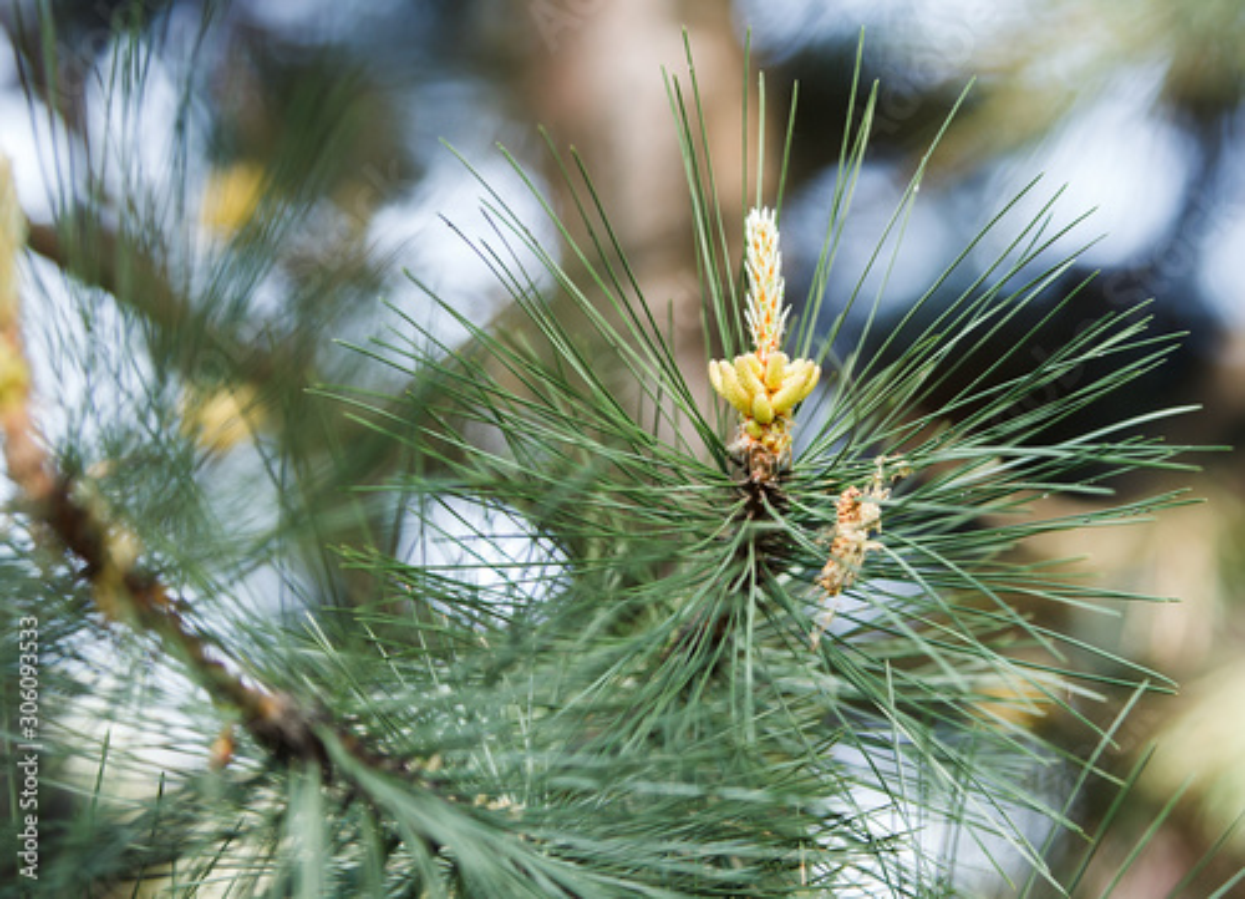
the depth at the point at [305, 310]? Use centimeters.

About 42.3 centimeters

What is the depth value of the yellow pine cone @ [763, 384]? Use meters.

About 0.417 meters

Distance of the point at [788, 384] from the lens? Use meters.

About 0.412 meters

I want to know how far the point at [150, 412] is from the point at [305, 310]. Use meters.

About 0.057 meters

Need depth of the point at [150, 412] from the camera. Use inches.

About 15.2 inches

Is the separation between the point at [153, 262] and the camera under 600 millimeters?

Yep

